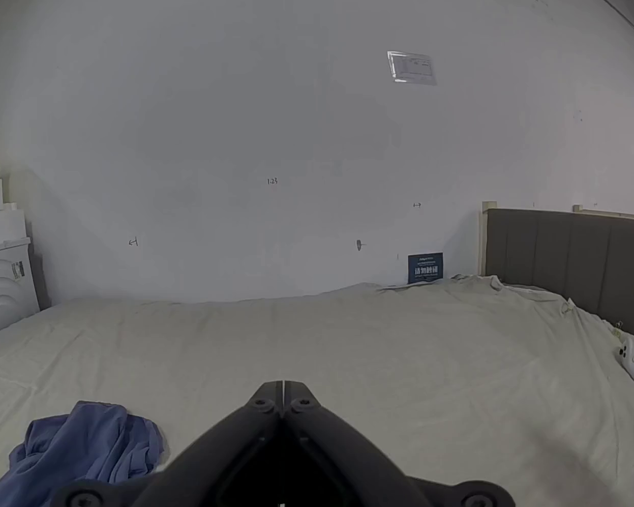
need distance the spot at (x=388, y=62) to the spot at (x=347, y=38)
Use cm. I get 21.0 cm.
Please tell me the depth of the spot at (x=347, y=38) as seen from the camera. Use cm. Roughly 106.0 cm.
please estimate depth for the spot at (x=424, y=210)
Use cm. Somewhere near 121.1 cm.
